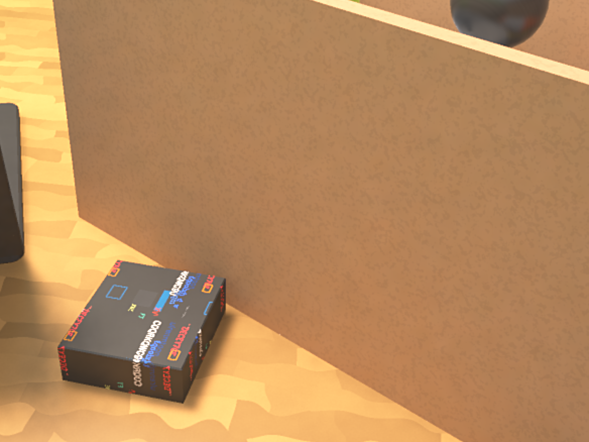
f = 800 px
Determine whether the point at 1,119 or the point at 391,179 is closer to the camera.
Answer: The point at 391,179
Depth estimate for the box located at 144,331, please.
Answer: 18.4 inches
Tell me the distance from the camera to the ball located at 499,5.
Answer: 20.3 inches
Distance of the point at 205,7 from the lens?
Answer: 17.0 inches
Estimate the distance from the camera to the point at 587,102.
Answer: 12.5 inches
